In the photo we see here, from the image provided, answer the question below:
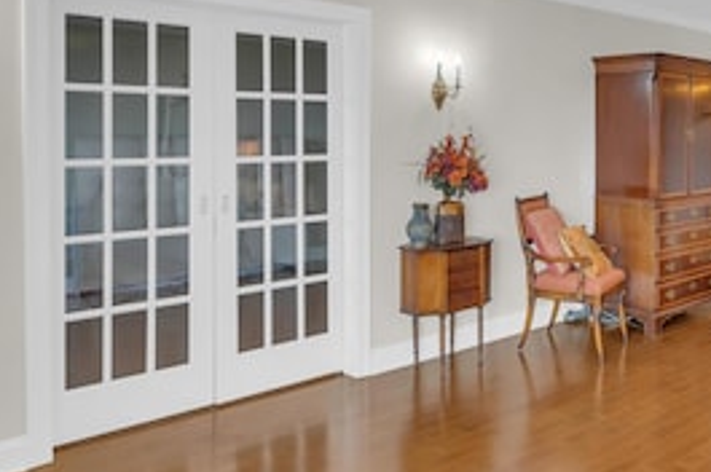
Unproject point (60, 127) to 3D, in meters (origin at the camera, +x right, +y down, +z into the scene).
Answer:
(-1.26, -0.51, 3.70)

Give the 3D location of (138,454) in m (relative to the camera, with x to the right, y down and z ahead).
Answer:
(-0.90, 0.94, 3.78)

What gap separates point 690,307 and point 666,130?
136 centimetres

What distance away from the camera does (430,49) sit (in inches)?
180

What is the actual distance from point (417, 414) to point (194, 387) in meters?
1.15

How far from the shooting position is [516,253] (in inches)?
202

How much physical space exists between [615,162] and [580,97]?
1.83 ft

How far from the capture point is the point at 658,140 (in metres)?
5.02

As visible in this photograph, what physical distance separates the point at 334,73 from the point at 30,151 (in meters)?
1.59

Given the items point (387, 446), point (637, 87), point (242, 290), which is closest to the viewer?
point (387, 446)

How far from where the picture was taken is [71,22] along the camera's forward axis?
3.72 metres

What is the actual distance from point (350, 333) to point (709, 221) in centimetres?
288

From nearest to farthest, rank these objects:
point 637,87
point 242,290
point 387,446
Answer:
point 387,446 < point 242,290 < point 637,87

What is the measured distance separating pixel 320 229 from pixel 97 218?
116 cm

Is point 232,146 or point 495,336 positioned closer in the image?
point 232,146

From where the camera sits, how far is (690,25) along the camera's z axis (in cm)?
614

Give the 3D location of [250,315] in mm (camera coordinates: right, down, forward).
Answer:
(-507, 401, 4334)

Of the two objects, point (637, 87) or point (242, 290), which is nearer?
point (242, 290)

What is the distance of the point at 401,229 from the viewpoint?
15.1 ft

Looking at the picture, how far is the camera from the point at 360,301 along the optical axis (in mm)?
4533

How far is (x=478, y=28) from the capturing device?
4.75 m

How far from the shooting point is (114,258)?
3957 millimetres
